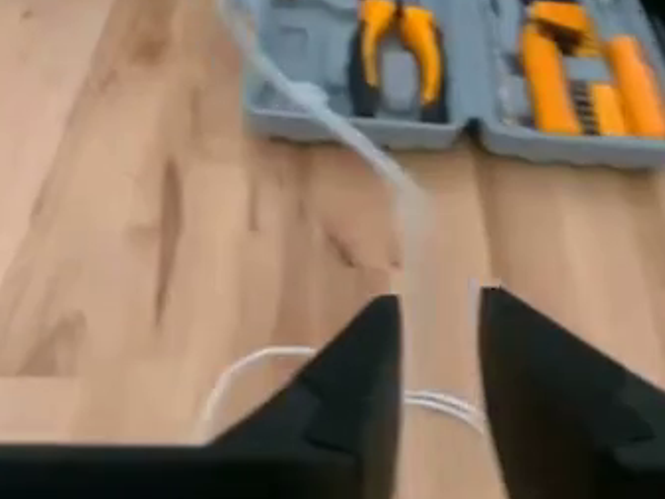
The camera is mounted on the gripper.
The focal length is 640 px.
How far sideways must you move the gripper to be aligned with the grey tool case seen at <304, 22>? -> Left: 5.7 cm.
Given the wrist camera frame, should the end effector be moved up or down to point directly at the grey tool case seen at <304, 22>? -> Up.
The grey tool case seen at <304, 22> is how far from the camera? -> Approximately 40.0 cm.
